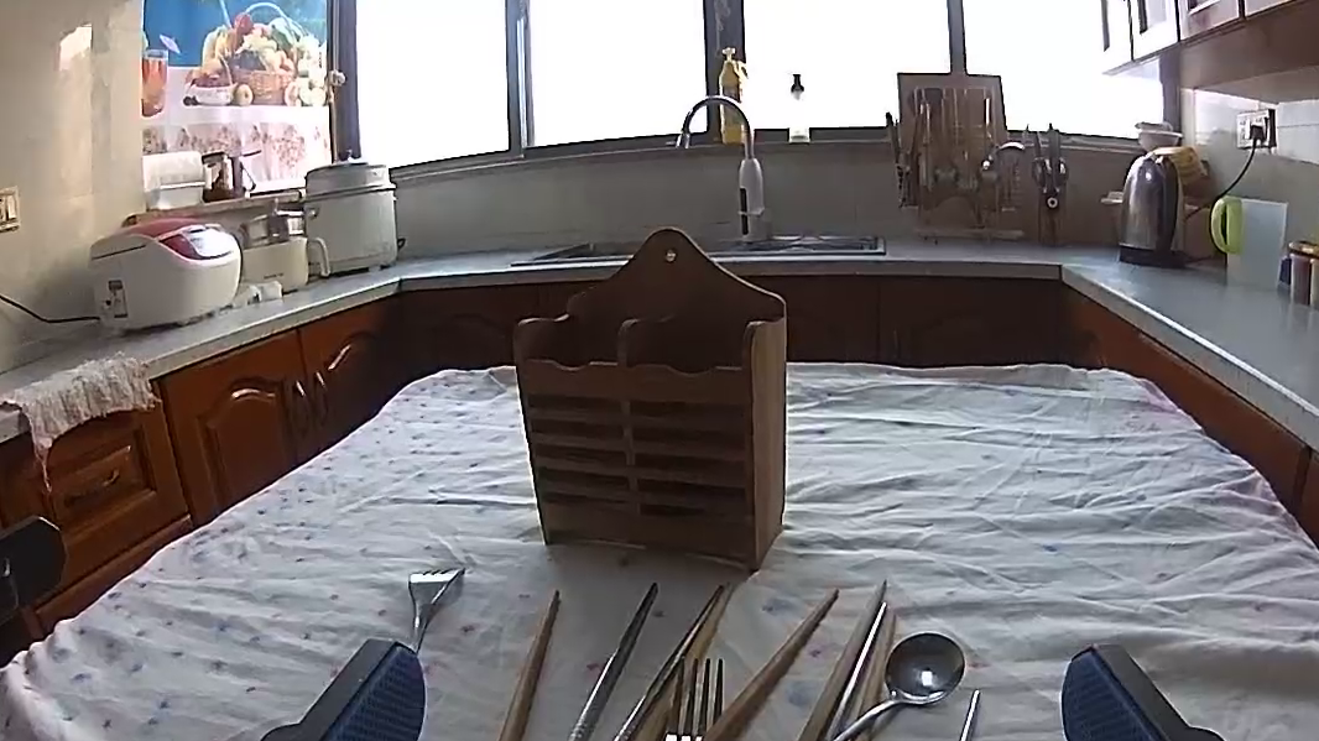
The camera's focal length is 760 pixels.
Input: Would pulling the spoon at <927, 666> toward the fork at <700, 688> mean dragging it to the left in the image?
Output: yes
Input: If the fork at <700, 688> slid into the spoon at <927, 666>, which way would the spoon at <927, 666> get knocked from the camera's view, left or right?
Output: right
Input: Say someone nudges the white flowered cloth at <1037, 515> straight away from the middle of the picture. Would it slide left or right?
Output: right
